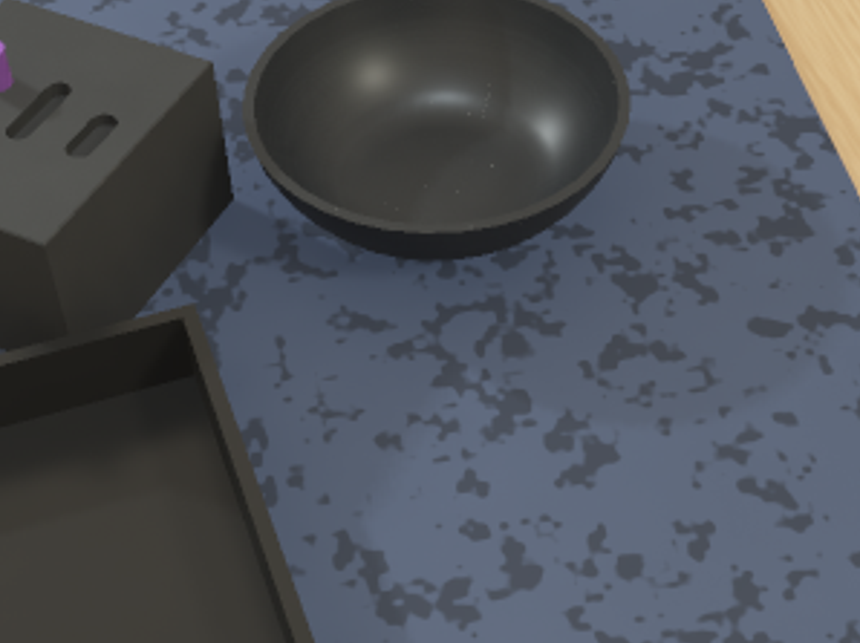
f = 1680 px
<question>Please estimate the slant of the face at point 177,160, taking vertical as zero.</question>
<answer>roughly 0°</answer>
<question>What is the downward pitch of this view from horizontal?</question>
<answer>roughly 47°</answer>
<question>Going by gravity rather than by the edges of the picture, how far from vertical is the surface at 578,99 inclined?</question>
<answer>roughly 33°</answer>
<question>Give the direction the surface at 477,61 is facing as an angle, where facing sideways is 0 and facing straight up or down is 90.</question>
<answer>roughly 40°</answer>
